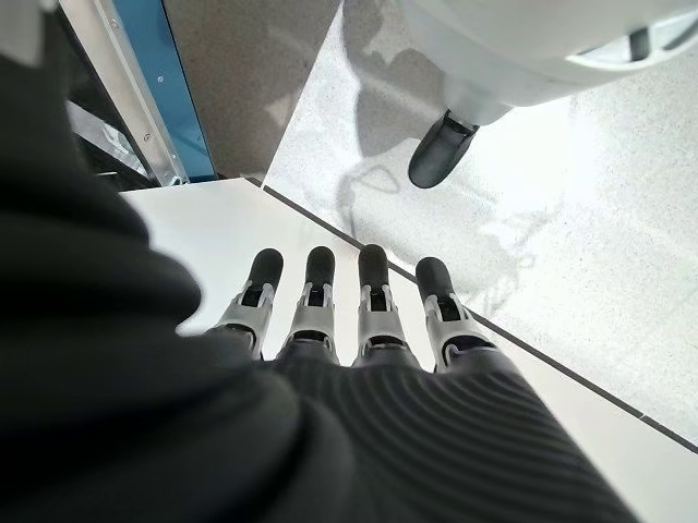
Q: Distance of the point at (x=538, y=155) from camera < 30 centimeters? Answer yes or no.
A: No.
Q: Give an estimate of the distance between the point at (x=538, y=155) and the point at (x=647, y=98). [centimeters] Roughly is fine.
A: About 14 centimeters.
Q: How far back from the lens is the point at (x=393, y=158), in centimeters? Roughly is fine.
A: Maybe 57 centimeters.
